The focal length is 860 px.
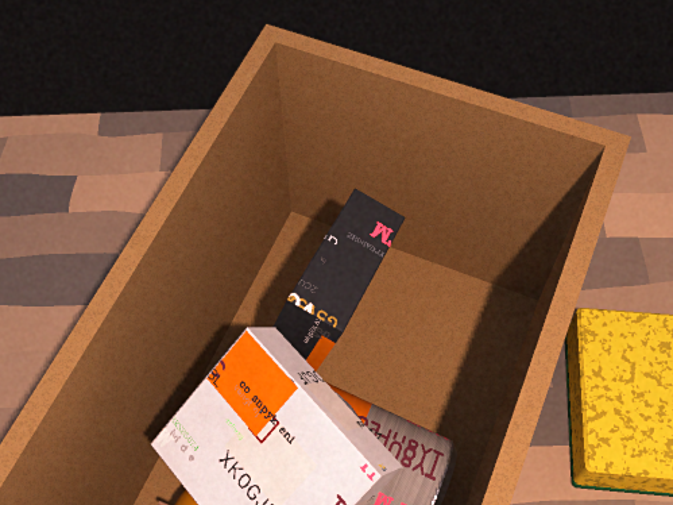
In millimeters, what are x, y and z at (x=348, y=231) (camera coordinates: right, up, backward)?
(6, 10, -428)

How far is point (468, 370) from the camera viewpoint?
54.7 centimetres

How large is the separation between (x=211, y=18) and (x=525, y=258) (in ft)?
5.320

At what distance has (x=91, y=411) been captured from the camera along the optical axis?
402 millimetres

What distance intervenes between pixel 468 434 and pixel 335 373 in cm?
9.0

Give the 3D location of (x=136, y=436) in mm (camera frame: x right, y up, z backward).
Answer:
(-110, -102, -471)

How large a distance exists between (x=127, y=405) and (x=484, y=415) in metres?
0.220

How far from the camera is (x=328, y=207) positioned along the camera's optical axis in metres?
0.583

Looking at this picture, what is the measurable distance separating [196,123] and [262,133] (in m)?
0.173

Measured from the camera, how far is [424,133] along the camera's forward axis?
476mm

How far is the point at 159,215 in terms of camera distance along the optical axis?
0.408 metres

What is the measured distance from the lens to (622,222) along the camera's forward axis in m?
0.605

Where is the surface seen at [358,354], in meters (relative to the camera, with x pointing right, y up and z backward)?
(0.014, -0.065, -0.553)

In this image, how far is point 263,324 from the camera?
0.564 m

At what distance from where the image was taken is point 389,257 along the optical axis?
1.932 ft

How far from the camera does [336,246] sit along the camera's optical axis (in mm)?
422
